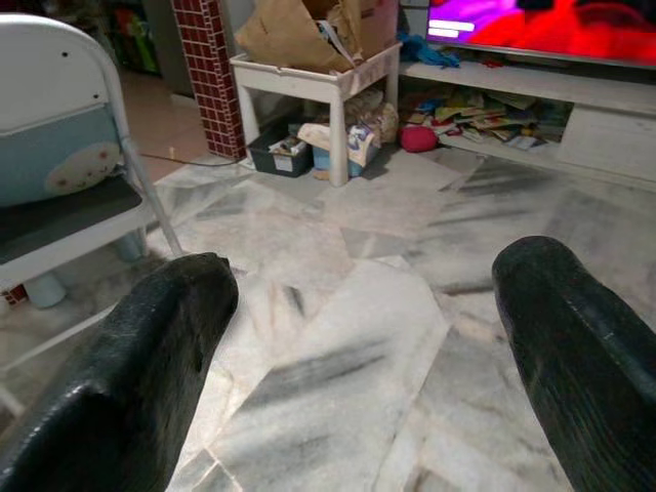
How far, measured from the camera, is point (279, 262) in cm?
126.9

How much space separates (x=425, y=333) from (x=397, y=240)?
14.58 inches

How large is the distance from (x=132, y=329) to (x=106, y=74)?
2.598ft

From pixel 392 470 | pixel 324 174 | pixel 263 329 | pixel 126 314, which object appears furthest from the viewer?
pixel 324 174

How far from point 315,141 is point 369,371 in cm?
91.6

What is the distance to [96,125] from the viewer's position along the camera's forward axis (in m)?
0.780

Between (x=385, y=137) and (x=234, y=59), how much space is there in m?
0.650

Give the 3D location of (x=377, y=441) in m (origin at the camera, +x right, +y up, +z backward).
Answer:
(0.113, -0.405, -0.845)

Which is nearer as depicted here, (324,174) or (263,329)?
(263,329)

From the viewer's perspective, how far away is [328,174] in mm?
1624

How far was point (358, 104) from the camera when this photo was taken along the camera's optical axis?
4.894 ft

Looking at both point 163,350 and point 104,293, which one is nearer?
point 163,350

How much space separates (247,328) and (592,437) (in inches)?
41.75

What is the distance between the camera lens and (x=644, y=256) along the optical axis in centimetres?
121.9

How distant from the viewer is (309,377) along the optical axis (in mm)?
963

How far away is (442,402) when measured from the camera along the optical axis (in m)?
0.901

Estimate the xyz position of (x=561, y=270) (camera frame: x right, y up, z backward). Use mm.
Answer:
(47, -5, -80)

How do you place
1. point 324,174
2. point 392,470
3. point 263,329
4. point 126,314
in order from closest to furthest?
1. point 126,314
2. point 392,470
3. point 263,329
4. point 324,174

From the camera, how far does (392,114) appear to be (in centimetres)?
166.2

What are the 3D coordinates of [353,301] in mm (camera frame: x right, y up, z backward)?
(82, -159, -1135)

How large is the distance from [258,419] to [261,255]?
53.3 cm

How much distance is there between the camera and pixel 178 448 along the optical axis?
0.076 metres
